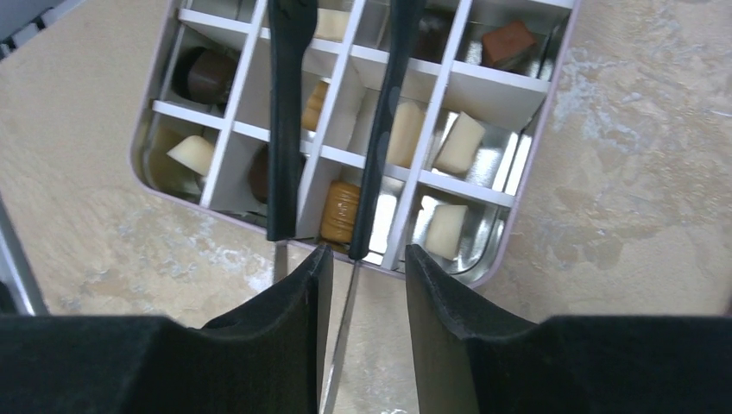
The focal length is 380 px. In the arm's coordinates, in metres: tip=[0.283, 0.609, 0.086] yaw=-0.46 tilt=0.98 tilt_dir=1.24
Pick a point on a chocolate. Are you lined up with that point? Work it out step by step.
Chocolate: pixel (509, 42)
Going straight down, the gripper lands at: (370, 251)
Error right in the image ≈ 0.060 m
Error up in the image ≈ 0.092 m
Image right, in the arm's axes = (cos(yaw), sin(yaw)) = (cos(-0.46), sin(-0.46)) = (0.896, -0.444)
Image up, in the arm's axes = (-sin(yaw), cos(yaw)) = (0.444, 0.896)
Move = error right × image right + error up × image up = 0.060 × (0.896, -0.444) + 0.092 × (0.444, 0.896) = (0.095, 0.056) m
Goal = tip + move = (0.283, 0.609) + (0.095, 0.056) = (0.378, 0.665) m
Distance to move = √(0.095² + 0.056²) = 0.110 m
Lined up (within 0.02 m)? 0.110 ≥ 0.02, so no
